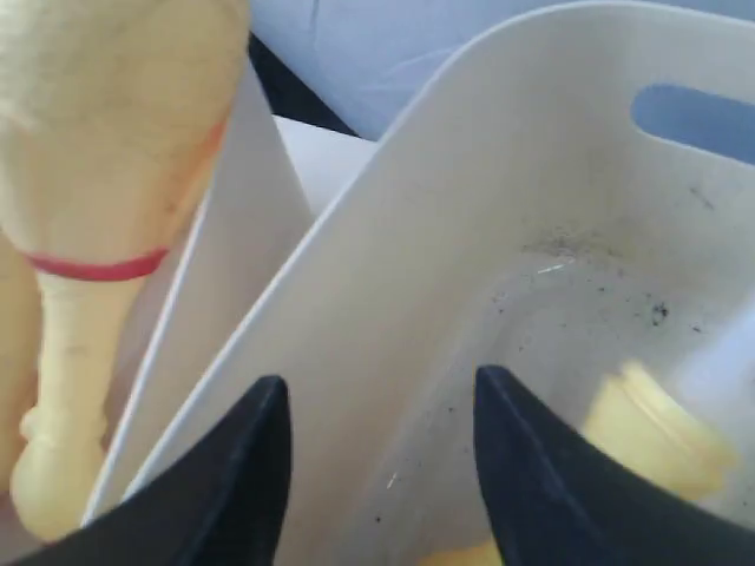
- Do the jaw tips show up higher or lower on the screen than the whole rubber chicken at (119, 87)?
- lower
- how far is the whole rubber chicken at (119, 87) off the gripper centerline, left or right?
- left by 7.3 centimeters
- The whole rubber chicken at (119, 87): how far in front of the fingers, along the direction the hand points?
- 7.1 centimeters
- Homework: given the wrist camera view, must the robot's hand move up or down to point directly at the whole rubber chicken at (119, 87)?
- up
